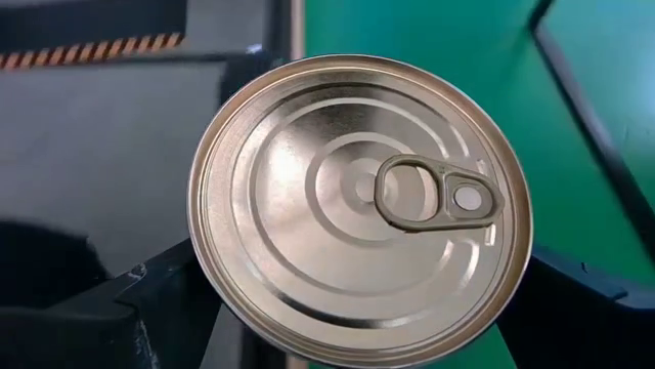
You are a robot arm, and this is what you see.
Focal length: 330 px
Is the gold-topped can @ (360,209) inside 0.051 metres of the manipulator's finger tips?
Yes.

